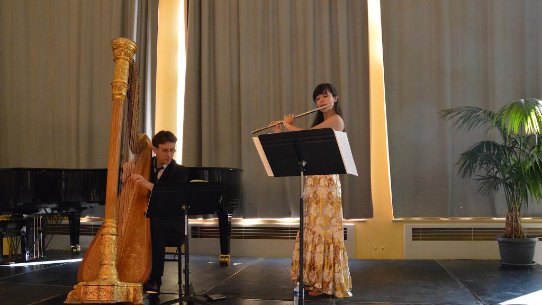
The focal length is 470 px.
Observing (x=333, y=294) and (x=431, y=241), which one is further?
(x=431, y=241)

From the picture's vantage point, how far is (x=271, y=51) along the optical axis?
4.88 meters

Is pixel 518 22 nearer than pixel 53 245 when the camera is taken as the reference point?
Yes

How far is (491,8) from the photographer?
14.7ft

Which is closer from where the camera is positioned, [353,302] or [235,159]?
[353,302]

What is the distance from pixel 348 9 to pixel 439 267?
2.62 metres

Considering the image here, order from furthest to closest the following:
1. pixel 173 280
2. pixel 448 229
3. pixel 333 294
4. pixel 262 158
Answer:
pixel 448 229
pixel 173 280
pixel 333 294
pixel 262 158

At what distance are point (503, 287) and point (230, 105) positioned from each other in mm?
3016

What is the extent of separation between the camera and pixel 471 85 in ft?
14.7

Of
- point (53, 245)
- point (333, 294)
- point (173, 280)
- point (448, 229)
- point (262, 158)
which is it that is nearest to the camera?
point (262, 158)

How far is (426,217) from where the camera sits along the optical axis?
4492mm

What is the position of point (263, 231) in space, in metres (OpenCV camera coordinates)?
(-0.07, 0.81, 4.80)

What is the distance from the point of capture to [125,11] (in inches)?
210

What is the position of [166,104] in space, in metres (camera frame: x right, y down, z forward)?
(-1.19, -0.55, 5.34)

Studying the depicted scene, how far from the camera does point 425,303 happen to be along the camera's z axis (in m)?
2.87

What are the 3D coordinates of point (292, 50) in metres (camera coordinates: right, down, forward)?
(0.23, -1.05, 4.84)

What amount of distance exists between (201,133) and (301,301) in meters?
2.89

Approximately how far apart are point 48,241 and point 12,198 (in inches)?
62.9

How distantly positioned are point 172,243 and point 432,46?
309 cm

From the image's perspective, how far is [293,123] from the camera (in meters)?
4.79

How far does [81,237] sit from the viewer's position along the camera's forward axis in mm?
5320

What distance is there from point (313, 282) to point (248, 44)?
281 cm

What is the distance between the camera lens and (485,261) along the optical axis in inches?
167
